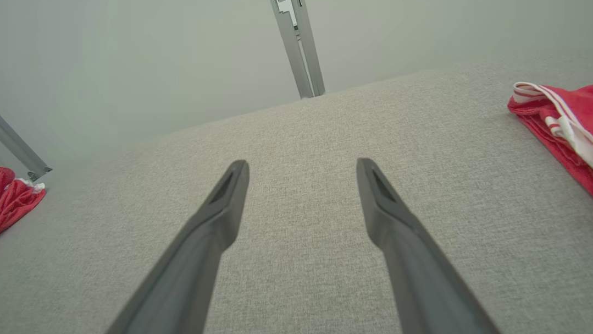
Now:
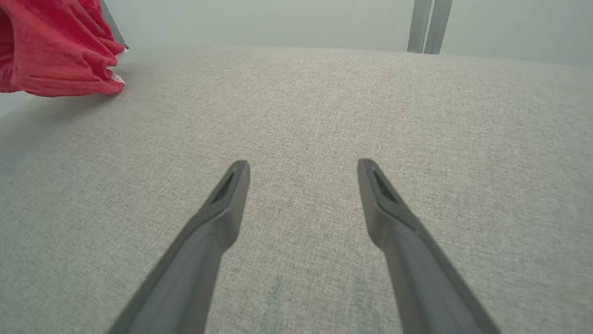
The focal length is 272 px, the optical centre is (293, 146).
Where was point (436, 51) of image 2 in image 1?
[322, 92]
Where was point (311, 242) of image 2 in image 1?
hidden
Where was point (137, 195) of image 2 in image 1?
[67, 298]
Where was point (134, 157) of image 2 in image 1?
[61, 268]
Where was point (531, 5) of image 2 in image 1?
[371, 35]
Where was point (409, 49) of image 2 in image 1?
[302, 96]
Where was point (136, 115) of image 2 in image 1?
[59, 231]
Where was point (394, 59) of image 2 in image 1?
[270, 112]
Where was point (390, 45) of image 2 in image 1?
[284, 99]
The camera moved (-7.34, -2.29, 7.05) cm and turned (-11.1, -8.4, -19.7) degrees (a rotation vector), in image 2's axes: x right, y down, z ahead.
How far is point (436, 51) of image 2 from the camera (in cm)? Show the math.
Match in image 1: (322, 92)
Lens distortion: small
With the camera's turn undone = (322, 92) rotated by (11.1, 8.4, 19.7) degrees = (393, 54)
Parallax in x = 393 − 436 = -43 px
Pixels from centre = 393 − 293 = 100 px
Depth = (focal length × move right − pixels from centre × move ahead) / parallax = (272 × (-7.34) − 100 × 7.05) / (-43) = (-1996.48 − 705) / (-43) = -2701.48 / (-43) = 62.8 cm
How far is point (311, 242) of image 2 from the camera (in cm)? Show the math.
Match in image 1: hidden, so can't triangulate
Depth by eye ≈ 17.5 cm
